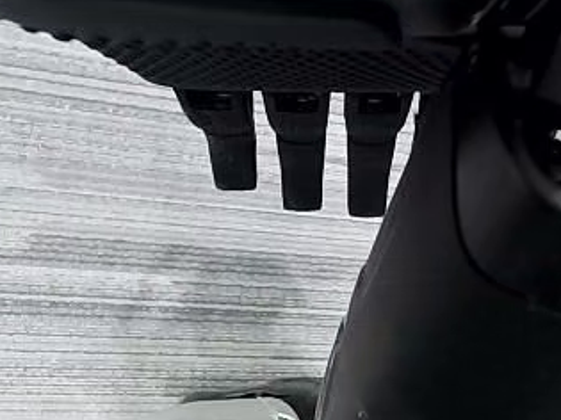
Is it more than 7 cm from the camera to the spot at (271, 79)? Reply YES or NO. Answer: YES
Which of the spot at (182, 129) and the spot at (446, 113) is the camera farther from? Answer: The spot at (182, 129), I'd say.
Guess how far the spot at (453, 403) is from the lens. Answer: I'd say 7.5 cm.
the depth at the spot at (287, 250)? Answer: It's 55.2 cm away.
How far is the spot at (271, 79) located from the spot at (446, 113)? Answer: Close to 3.4 cm.
